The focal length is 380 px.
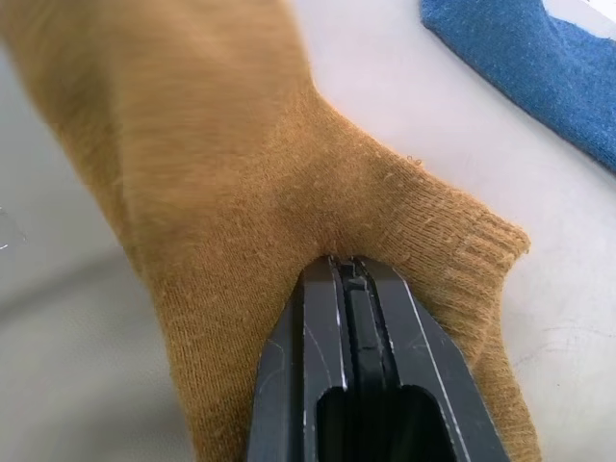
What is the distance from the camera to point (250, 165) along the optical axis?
0.317ft

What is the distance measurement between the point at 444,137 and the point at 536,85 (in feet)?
0.169

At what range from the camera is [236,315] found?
83 mm

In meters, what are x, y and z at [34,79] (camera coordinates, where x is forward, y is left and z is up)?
(0.094, 0.067, 0.038)

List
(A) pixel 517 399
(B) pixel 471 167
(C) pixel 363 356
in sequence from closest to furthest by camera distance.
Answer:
(C) pixel 363 356, (A) pixel 517 399, (B) pixel 471 167

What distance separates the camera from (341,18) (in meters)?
0.163

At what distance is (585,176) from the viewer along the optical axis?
0.144 metres

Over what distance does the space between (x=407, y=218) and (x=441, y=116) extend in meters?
0.070

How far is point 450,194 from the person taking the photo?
9.3 centimetres

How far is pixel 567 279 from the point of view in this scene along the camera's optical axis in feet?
0.385

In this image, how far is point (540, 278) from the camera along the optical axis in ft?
0.379

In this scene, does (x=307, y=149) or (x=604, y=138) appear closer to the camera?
(x=307, y=149)

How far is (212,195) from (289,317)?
0.118ft

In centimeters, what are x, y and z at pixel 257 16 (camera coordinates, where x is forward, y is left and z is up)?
(10.7, 1.3, 6.1)

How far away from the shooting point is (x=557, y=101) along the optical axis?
15.1cm

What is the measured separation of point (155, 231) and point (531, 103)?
0.505 feet

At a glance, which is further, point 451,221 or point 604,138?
point 604,138

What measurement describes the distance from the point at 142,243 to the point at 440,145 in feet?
0.346

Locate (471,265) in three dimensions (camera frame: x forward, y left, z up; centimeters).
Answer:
(8.6, -3.8, -0.8)

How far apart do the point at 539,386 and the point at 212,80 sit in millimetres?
117

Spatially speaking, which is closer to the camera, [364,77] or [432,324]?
[432,324]

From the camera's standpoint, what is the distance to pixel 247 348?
80mm

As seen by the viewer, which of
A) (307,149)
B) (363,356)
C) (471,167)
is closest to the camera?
(363,356)
